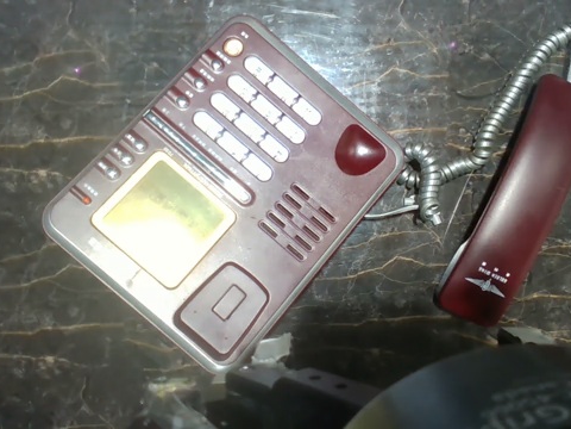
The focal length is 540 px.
Range to pixel (x=115, y=346)?
[a] 30.7in [b] 9.4in [c] 17.0in
[c]
What is the depth value of pixel (x=80, y=231)?
[a] 14.3in [b] 1.6in [c] 3.3in [d] 6.9in
[a]
Find the depth of pixel (x=352, y=374).
[a] 78.1in [b] 16.8in [c] 36.2in [d] 168.5in
[b]
Pixel (x=557, y=196): more than 10in from the lens or not?
[a] Yes [b] No
[a]
